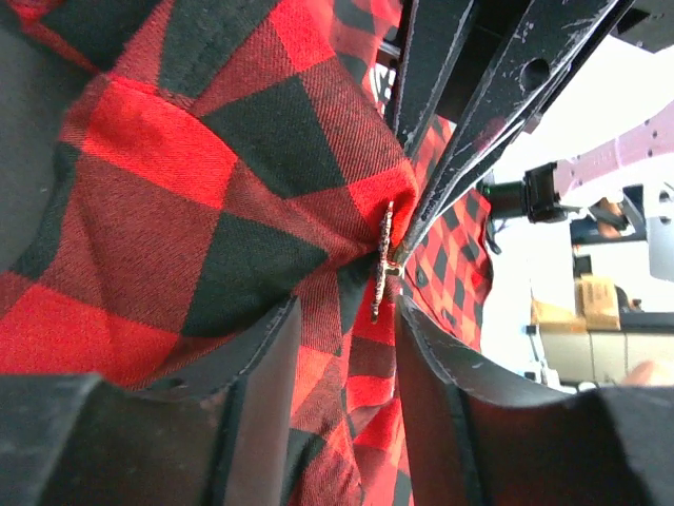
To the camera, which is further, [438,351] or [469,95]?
[469,95]

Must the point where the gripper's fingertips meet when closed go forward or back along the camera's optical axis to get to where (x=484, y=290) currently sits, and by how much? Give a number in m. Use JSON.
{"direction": "forward", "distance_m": 0.455}

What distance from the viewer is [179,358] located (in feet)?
0.418

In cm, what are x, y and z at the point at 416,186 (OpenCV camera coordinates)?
(2.5, -2.3, 14.1)

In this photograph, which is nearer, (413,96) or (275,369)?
(275,369)

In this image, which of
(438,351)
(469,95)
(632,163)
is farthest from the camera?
(632,163)

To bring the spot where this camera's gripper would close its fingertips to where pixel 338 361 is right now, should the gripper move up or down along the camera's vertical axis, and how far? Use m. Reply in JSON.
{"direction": "down", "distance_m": 0.023}

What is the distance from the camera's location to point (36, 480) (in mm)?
30

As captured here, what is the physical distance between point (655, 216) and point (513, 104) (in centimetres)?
125.6

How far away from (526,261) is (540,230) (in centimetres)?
9.2

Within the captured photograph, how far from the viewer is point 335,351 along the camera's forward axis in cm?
16.0

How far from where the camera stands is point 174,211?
120 millimetres

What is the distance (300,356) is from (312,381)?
0.014 metres

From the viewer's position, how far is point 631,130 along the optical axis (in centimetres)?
46.8

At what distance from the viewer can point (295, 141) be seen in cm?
12.3

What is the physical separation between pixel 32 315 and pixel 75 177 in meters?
0.041

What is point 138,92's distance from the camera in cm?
11.0

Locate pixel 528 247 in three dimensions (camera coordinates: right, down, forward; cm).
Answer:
(46.5, -1.6, 102.6)

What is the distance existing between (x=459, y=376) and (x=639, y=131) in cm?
51.7

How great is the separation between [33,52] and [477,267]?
21.76 inches

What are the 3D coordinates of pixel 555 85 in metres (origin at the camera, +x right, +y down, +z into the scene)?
(0.070, -0.055, 0.134)

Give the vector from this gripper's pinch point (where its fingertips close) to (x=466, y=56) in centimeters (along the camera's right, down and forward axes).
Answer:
(4.7, -9.5, 0.8)

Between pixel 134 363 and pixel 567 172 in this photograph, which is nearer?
pixel 134 363

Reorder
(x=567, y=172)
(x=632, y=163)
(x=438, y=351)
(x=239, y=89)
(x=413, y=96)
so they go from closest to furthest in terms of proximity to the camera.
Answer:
(x=438, y=351), (x=239, y=89), (x=413, y=96), (x=632, y=163), (x=567, y=172)

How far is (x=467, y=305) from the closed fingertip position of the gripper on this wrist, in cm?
44.5

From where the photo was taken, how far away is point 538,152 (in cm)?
89.6

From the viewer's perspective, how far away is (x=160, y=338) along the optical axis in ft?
0.406
